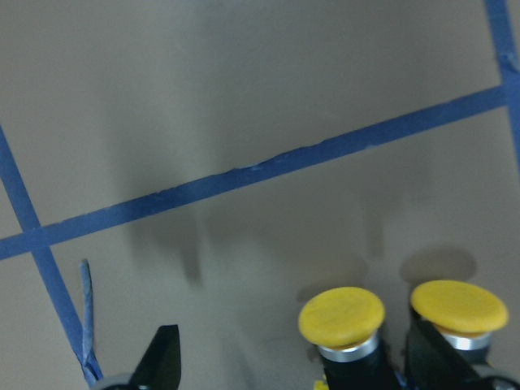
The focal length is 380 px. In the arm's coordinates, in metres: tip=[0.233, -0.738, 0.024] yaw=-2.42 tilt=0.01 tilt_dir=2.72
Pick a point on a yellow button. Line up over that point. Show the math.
Yellow button: at (342, 316)
Where the gripper would land: (286, 300)
Error right in the picture: about 0.023 m
Error up in the picture: about 0.002 m
Picture right, in the arm's axes = (cos(yaw), sin(yaw)) = (cos(-2.42), sin(-2.42)) = (-0.751, -0.661)
Picture up, in the arm's axes = (-sin(yaw), cos(yaw)) = (0.661, -0.751)
Move = error right * picture right + error up * picture up = 0.023 * (-0.751, -0.661) + 0.002 * (0.661, -0.751) = (-0.016, -0.017) m
Target = tip + move = (0.233, -0.738) + (-0.016, -0.017) = (0.217, -0.755) m
Length of the move = sqrt((-0.016)^2 + (-0.017)^2) = 0.023 m
Already lined up (within 0.02 m)? 0.023 >= 0.02, so no
